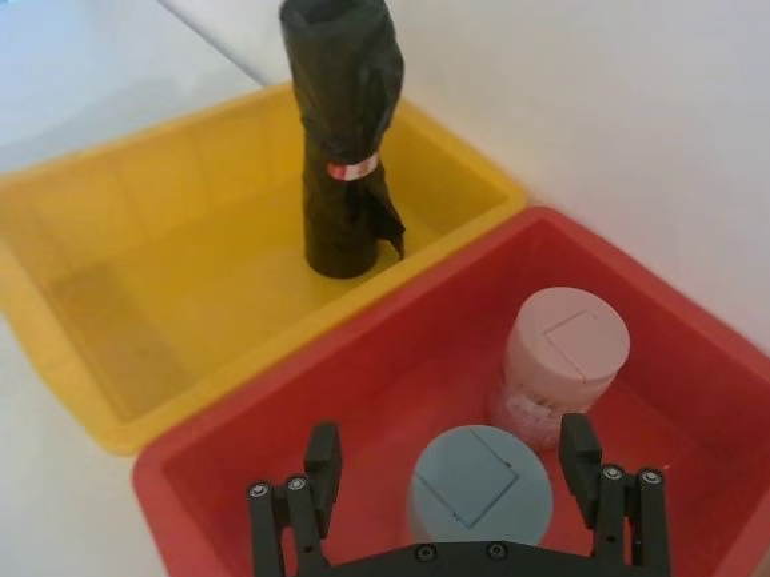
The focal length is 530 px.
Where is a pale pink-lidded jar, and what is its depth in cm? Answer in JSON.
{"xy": [563, 347], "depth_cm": 21.9}
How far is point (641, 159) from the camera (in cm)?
24.9
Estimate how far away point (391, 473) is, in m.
0.259
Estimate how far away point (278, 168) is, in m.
0.362
